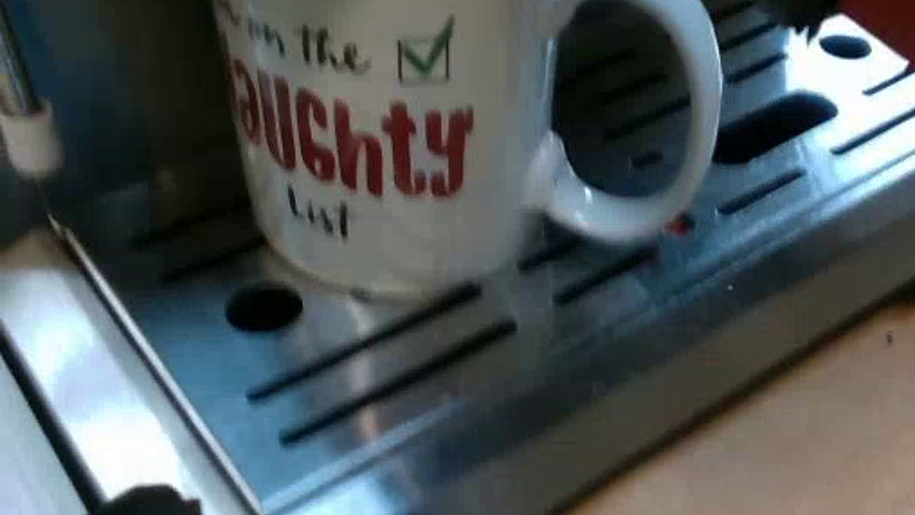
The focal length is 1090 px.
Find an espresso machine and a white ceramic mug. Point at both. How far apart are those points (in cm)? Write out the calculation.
Espresso machine: at (379, 452), depth ≈ 24.9 cm
White ceramic mug: at (389, 65), depth ≈ 23.1 cm
Offset in the image plane ≈ 8.4 cm
Depth offset = 24.9 - 23.1 = 1.8 cm
Distance = √(offset in the image plane² + depth offset²) = √(8.4² + 1.8²) = 8.6 cm
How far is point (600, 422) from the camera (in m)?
0.279
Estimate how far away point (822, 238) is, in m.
0.317
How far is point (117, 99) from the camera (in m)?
0.279
